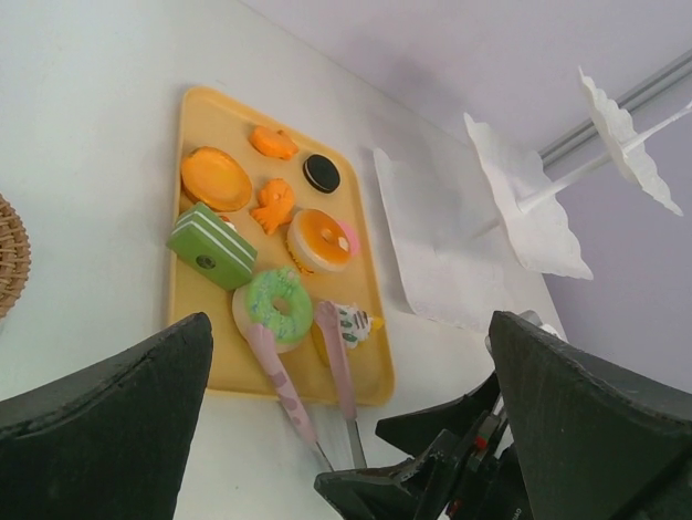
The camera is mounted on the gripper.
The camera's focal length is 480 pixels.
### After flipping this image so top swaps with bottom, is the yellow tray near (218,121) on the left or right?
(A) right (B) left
B

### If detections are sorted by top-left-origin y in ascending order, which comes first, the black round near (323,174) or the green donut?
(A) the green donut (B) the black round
B

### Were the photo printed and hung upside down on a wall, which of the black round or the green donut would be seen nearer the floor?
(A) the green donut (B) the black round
B

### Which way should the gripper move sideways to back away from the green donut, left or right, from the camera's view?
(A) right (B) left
A

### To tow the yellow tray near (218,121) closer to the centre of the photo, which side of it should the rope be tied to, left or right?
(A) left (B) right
B

